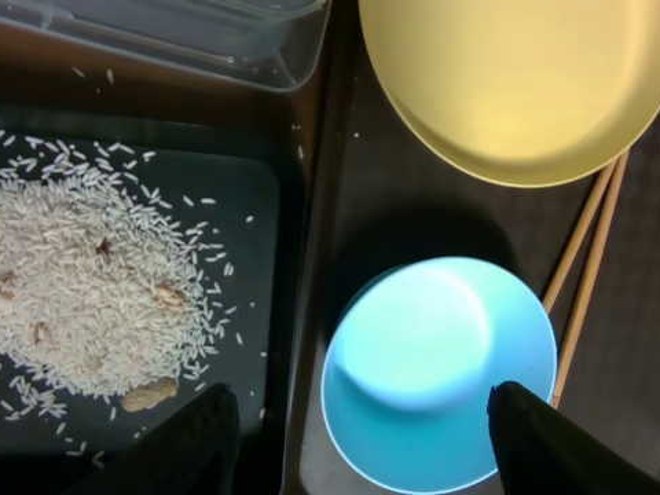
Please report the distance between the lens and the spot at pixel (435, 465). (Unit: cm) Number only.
23.8
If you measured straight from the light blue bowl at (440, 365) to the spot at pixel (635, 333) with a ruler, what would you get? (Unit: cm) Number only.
13.8
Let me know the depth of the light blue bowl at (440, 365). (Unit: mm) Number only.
258
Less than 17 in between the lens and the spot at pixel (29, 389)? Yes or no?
yes
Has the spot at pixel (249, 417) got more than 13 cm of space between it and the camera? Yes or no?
yes
